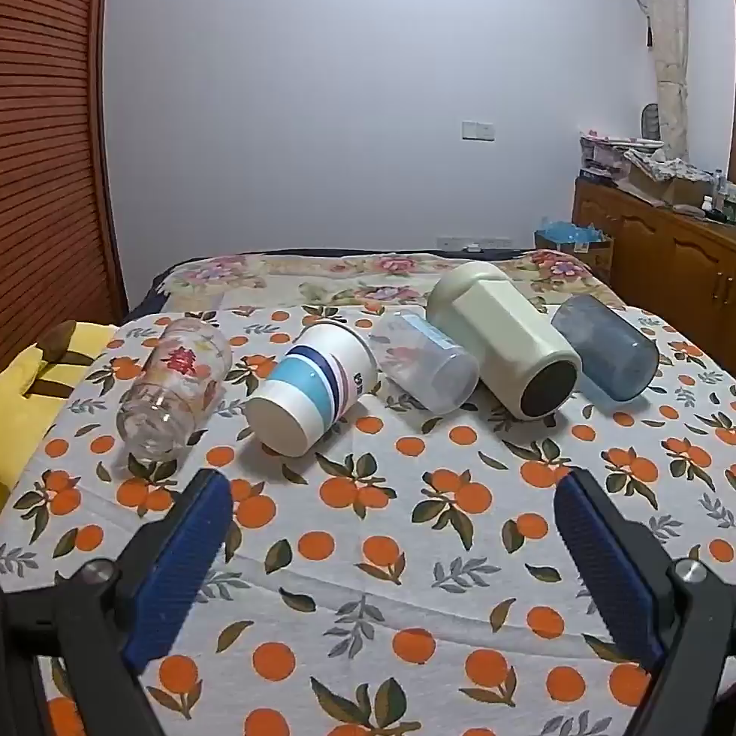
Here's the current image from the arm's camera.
1. A list of the two items meant to run from right to left was accidentally written left to right. Which item heads that mistaken list, the blue-striped paper cup at 313,388 or the tall cream tumbler at 505,339?
the blue-striped paper cup
2. If the picture were rotated 270 degrees clockwise, would the blue translucent cup at 606,347 appear above or below the blue-striped paper cup at 313,388?
above
